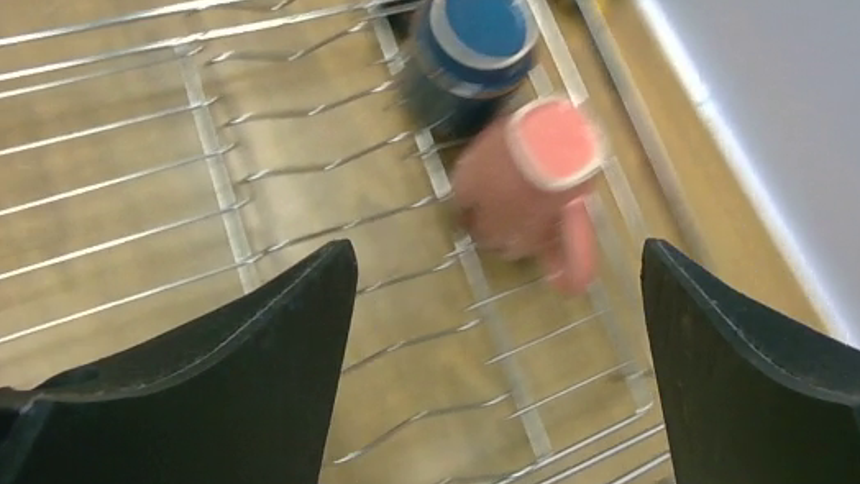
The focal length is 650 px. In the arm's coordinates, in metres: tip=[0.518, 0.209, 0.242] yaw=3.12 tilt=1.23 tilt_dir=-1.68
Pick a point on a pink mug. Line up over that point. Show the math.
Pink mug: pixel (524, 174)
Going straight down, the gripper lands at: (412, 345)
Gap right in the image ≈ 0.036 m
Gap up in the image ≈ 0.063 m
Image right, in the arm's axes = (cos(yaw), sin(yaw)) = (cos(3.12), sin(3.12)) = (-1.000, 0.022)
Image up, in the arm's axes = (-sin(yaw), cos(yaw)) = (-0.022, -1.000)
Move = gap right × image right + gap up × image up = 0.036 × (-1.000, 0.022) + 0.063 × (-0.022, -1.000) = (-0.037, -0.062) m
New position = tip + move = (0.518, 0.209) + (-0.037, -0.062) = (0.481, 0.147) m
Distance to move = √((-0.037)² + (-0.062)²) = 0.072 m
Already lined up (within 0.02 m)? 0.072 ≥ 0.02, so no
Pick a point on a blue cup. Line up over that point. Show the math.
Blue cup: pixel (473, 35)
Going straight down, the gripper lands at: (412, 345)
Gap right in the image ≈ 0.012 m
Gap up in the image ≈ 0.132 m
Image right, in the arm's axes = (cos(yaw), sin(yaw)) = (cos(3.12), sin(3.12)) = (-1.000, 0.022)
Image up, in the arm's axes = (-sin(yaw), cos(yaw)) = (-0.022, -1.000)
Move = gap right × image right + gap up × image up = 0.012 × (-1.000, 0.022) + 0.132 × (-0.022, -1.000) = (-0.015, -0.132) m
New position = tip + move = (0.518, 0.209) + (-0.015, -0.132) = (0.503, 0.077) m
Distance to move = √((-0.015)² + (-0.132)²) = 0.133 m
Already lined up (within 0.02 m)? 0.133 ≥ 0.02, so no
